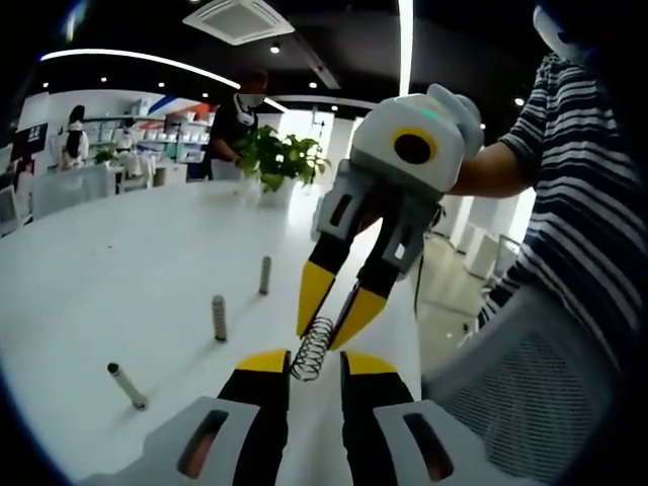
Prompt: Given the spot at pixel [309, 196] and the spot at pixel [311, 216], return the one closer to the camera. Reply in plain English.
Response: Should be the spot at pixel [311, 216].

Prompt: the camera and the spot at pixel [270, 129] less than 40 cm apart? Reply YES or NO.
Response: NO

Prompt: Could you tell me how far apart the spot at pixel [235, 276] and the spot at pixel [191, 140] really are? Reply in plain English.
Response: Best guess: 519.3 cm.

